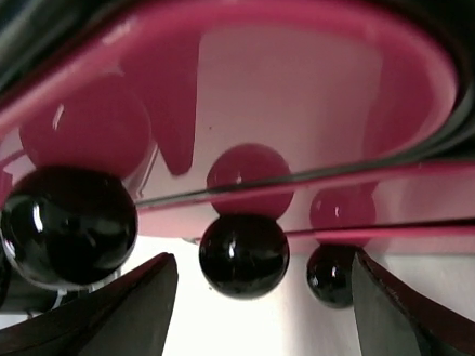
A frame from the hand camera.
Report fingertip-to-round black knob seen at x=68, y=219 range. In cm, please. Round it. 7
